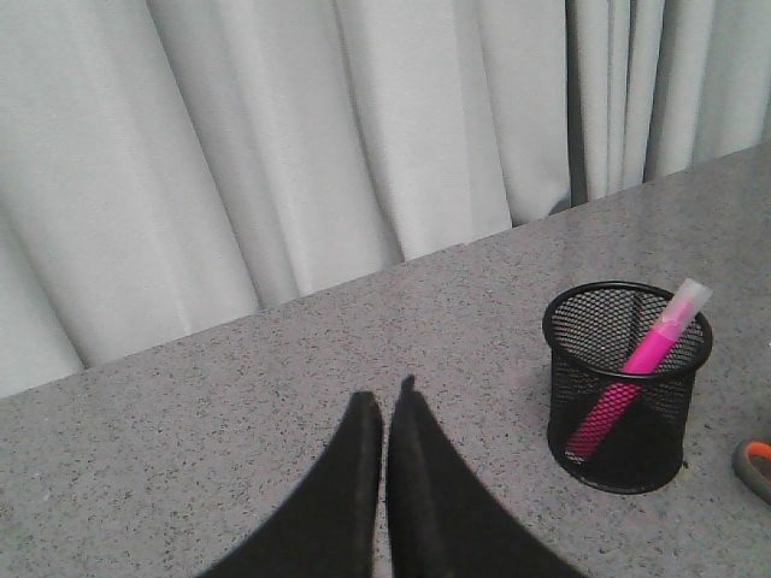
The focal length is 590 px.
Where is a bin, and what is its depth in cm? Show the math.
Location: (575, 405)
Edge pixels: (626, 281), (632, 494)
Span in pixels = √((632 − 626)² + (494 − 281)²) = 213 px
Physical span ≈ 12.6 cm
Distance = focal length × physical span / span in pixels = 590 × 12.6 / 213 = 34.9 cm
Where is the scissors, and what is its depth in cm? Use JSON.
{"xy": [753, 461], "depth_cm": 35.5}
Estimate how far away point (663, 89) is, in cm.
68.7
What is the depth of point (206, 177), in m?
0.48
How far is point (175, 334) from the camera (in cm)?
54.5
